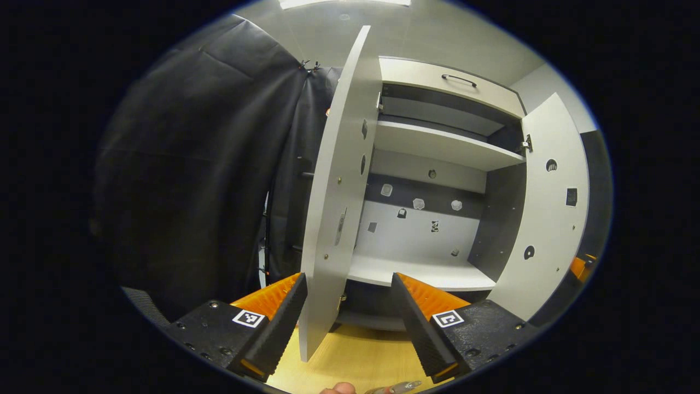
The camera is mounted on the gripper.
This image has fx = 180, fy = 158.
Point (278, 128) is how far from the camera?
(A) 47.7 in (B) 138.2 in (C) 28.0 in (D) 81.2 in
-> C
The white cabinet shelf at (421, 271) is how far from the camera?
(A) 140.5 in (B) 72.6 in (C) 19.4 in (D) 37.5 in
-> C
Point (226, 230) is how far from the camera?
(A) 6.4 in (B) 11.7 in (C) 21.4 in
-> C
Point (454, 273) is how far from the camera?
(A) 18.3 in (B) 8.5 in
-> A
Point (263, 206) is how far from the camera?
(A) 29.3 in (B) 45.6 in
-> A
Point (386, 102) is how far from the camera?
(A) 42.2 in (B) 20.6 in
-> B
